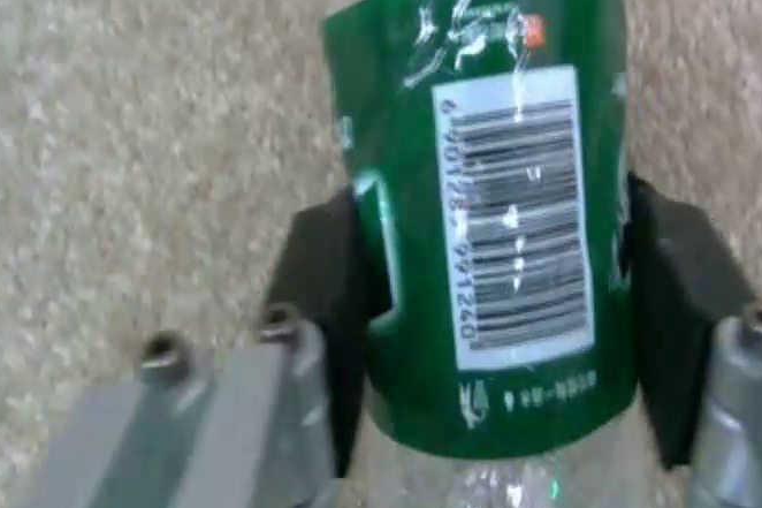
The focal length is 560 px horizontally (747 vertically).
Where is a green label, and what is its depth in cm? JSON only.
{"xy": [479, 76], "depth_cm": 9.0}
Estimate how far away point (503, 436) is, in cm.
9.4
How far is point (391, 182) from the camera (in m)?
0.096
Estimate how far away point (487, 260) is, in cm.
9.2
